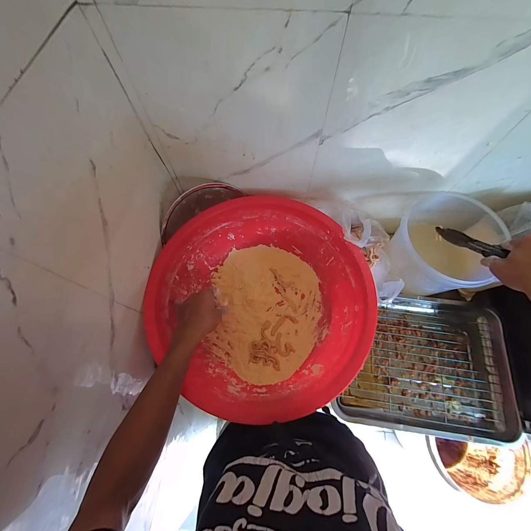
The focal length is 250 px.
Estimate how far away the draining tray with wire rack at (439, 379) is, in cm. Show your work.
Opposite edges: (331, 404), (518, 404)
True size ~ 42.9 cm
Size in the image = 518 - 331 = 187 px
Depth = focal length * true size / size in the image = 250 * 42.9 / 187 = 57.4 cm
